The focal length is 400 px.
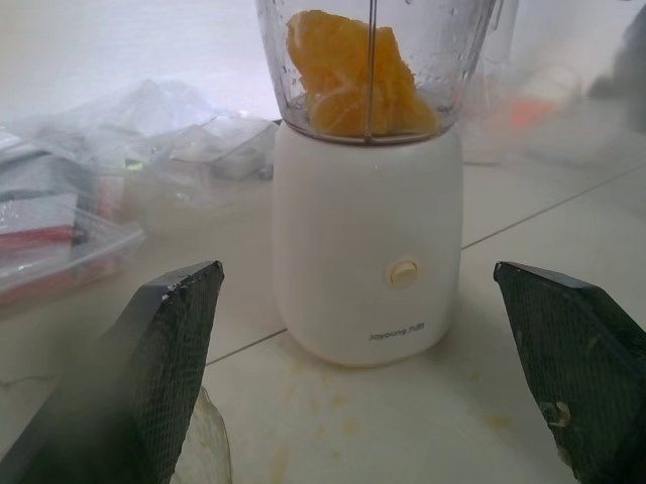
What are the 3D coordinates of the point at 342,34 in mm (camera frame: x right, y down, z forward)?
(9, -87, 163)

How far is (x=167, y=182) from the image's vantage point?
0.428 m

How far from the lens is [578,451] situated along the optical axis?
7.0 centimetres

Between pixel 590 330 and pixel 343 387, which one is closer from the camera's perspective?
pixel 590 330

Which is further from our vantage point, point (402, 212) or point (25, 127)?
point (25, 127)

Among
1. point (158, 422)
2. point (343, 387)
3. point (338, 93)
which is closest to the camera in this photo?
point (158, 422)

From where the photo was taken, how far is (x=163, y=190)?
429mm

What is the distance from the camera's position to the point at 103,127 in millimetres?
448

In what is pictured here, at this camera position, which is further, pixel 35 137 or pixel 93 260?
pixel 35 137

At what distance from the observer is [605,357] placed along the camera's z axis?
65 millimetres

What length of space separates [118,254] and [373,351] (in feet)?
0.750

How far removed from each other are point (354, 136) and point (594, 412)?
6.00 inches

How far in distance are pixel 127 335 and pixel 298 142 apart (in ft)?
0.508

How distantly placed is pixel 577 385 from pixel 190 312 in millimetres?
75

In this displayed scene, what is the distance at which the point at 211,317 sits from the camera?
9.6cm

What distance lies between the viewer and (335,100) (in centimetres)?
18.4

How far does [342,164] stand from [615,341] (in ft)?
0.474

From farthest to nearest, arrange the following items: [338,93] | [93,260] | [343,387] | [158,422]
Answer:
[93,260] → [343,387] → [338,93] → [158,422]

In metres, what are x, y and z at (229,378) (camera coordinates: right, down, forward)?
(-0.057, 0.085, 0.252)

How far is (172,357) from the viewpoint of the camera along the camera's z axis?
0.071 metres

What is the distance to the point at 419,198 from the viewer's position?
8.01 inches

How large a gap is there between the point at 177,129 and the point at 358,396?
0.380m

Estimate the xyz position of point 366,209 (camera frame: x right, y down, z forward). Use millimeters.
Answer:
(23, -18, 200)
